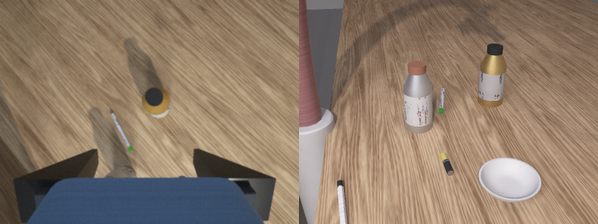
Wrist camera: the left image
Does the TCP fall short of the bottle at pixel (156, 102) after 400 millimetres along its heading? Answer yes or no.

No.

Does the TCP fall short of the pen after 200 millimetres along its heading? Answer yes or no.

Yes.

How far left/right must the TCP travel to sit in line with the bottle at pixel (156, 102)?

Approximately 18 millimetres right.

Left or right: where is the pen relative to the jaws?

The pen? left.

